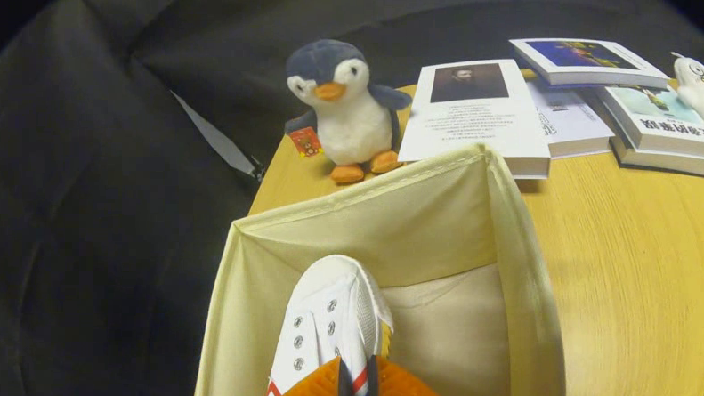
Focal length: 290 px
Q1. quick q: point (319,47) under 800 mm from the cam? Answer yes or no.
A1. yes

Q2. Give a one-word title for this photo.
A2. Storage

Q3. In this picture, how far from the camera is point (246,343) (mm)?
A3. 178 mm

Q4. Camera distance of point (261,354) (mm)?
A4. 185 mm

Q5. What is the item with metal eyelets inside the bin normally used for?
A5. Wearing on a foot

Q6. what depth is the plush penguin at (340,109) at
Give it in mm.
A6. 377 mm

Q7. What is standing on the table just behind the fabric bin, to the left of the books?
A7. A plush penguin

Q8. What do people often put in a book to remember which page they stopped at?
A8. A bookmark

